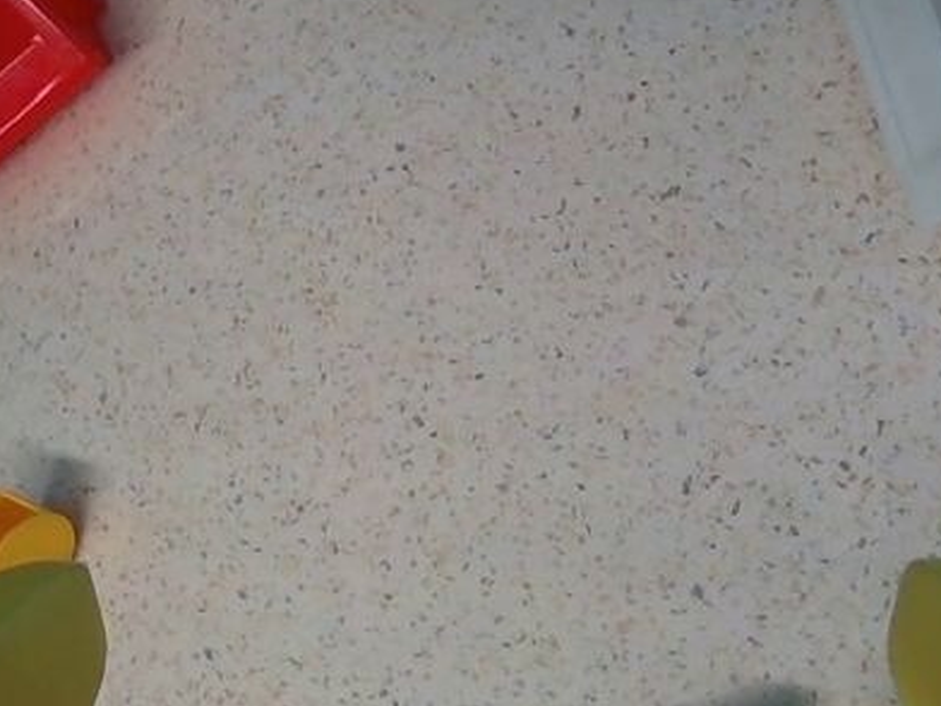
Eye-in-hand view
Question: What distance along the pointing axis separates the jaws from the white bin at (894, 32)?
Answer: Roughly 196 millimeters.

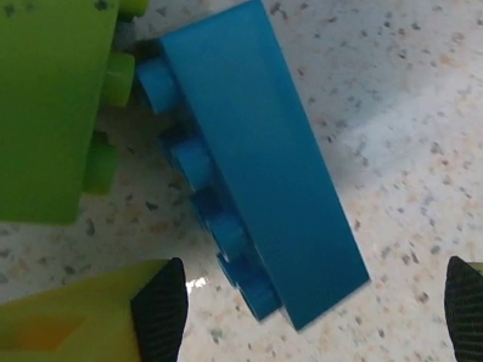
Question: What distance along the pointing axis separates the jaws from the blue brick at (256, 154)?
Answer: Roughly 5 millimeters.

